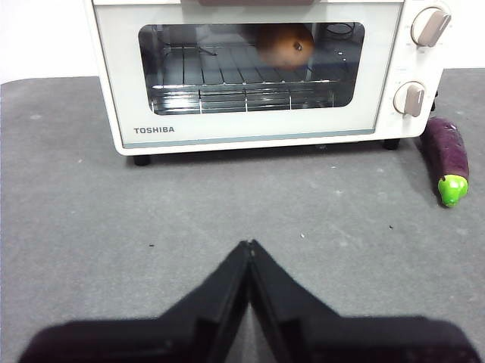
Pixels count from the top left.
wrist-cam gripper alignment to the oven at (x=239, y=88) - 1 cm to the left, 4 cm up.
TCP to the oven at (x=239, y=88) along tool axis - 27 cm.
